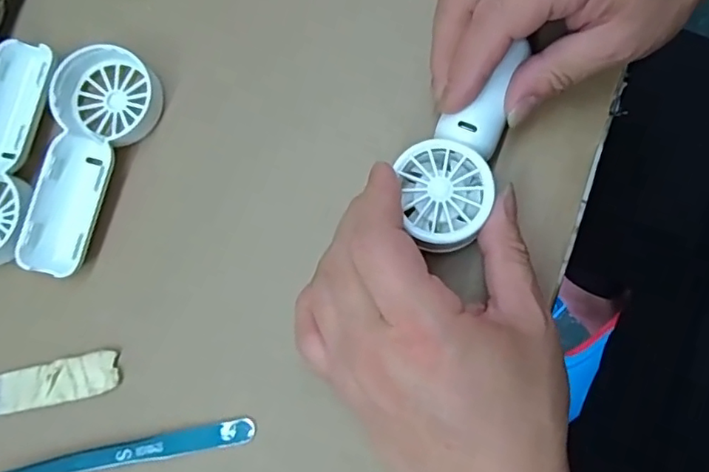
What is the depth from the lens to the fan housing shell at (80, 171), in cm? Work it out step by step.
Opposite edges: (129, 50), (20, 268)
Real size parallel to the image plane ~ 11.9 cm
Size in the image = sqrt((129 - 20)**2 + (268 - 50)**2) = 244 px
Focal length ~ 570 px
Depth = focal length * real size / size in the image = 570 * 11.9 / 244 = 27.8 cm
